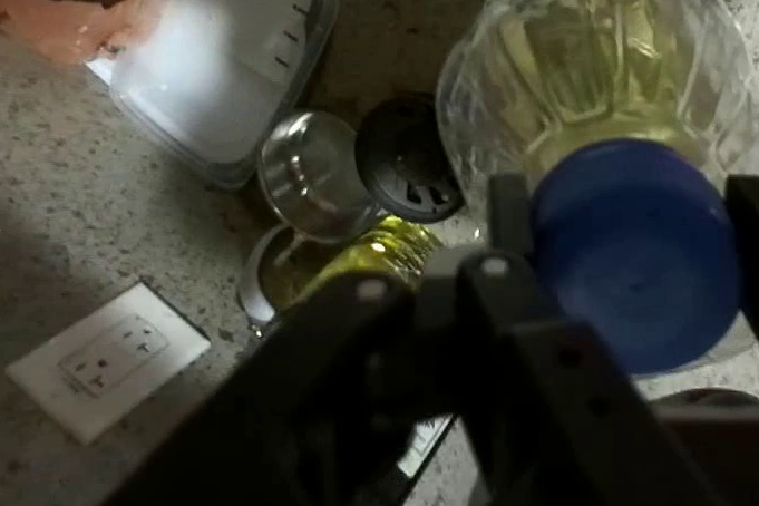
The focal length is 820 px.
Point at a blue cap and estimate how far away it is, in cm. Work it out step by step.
Pixel: (635, 281)
Edge pixels: (556, 165), (726, 334)
Apparent size = √((726 - 556)² + (334 - 165)²) = 240 px
Actual size ≈ 4.5 cm
Depth = focal length × actual size / apparent size = 820 × 4.5 / 240 = 15.4 cm
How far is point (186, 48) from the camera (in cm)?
68.2
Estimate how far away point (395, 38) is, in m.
0.623
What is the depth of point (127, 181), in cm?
66.2
